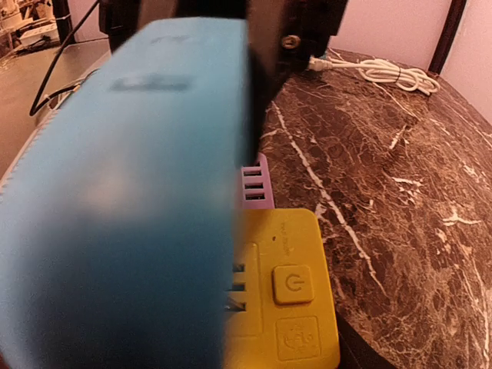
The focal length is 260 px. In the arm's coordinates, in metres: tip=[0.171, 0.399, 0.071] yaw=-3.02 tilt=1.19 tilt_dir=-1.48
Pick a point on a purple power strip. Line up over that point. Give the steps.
Purple power strip: at (262, 197)
Going straight down, the gripper lands at: (239, 319)
Error right in the picture: about 0.008 m
Error up in the picture: about 0.041 m
Picture right, in the arm's axes = (cos(yaw), sin(yaw)) = (cos(-3.02), sin(-3.02)) = (-0.993, -0.121)
Picture up, in the arm's axes = (-sin(yaw), cos(yaw)) = (0.121, -0.993)
Move = error right * picture right + error up * picture up = 0.008 * (-0.993, -0.121) + 0.041 * (0.121, -0.993) = (-0.003, -0.042) m
New position = tip + move = (0.171, 0.399) + (-0.003, -0.042) = (0.168, 0.357) m
Distance to move = sqrt((-0.003)^2 + (-0.042)^2) = 0.042 m
Lined up already (within 0.02 m)? 0.042 >= 0.02, so no
